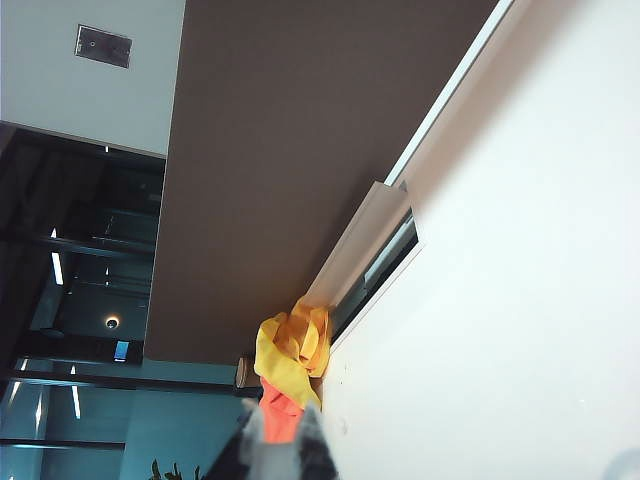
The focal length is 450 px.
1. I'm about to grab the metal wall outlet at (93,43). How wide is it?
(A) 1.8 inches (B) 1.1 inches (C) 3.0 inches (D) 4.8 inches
(D)
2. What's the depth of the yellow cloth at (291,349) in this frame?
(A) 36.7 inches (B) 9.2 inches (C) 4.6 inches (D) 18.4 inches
(A)
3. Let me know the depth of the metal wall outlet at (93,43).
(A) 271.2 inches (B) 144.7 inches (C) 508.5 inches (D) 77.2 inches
(D)
